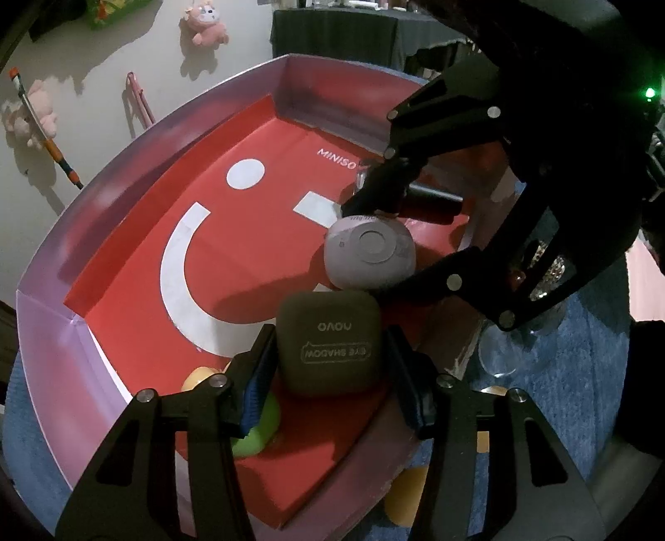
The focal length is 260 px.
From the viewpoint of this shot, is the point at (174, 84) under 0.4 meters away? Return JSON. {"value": false}
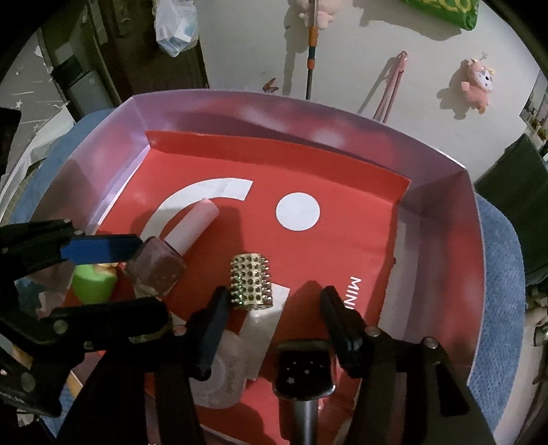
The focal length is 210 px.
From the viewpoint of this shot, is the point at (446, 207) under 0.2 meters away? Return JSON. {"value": true}
